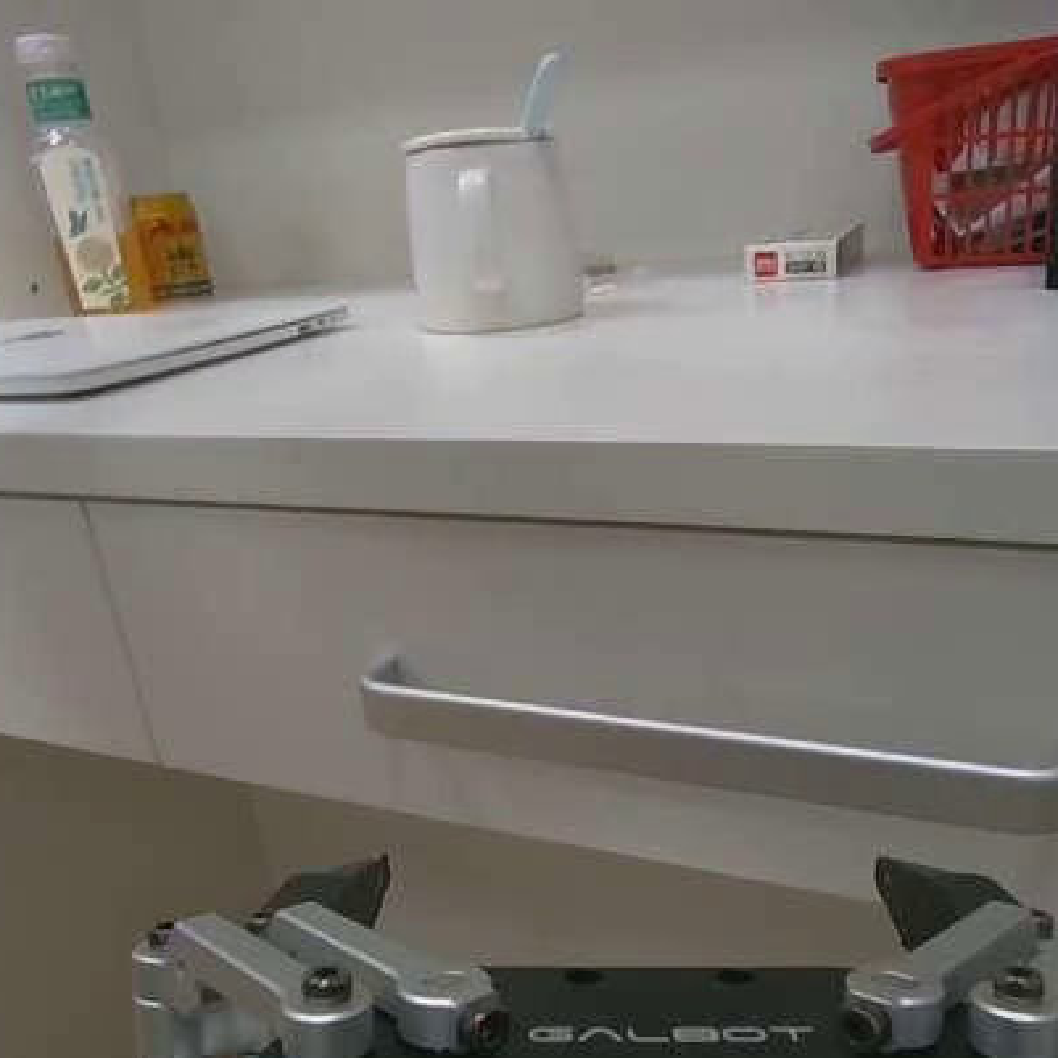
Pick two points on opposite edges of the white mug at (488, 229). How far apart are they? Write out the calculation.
Physical span ≈ 8.1 cm
Edge pixels: (413, 237), (570, 221)
Span in the image = √((570 - 413)² + (237 - 221)²) = 158 px
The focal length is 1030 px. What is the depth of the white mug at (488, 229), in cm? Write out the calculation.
Depth = focal length · physical span / span in the image = 1030 · 8.1 / 158 = 52.8 cm
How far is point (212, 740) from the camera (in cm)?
42.1
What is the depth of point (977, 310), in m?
0.455
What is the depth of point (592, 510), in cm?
30.3
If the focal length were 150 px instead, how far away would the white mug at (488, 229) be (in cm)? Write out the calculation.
Depth = focal length · physical span / span in the image = 150 · 8.1 / 158 = 7.7 cm
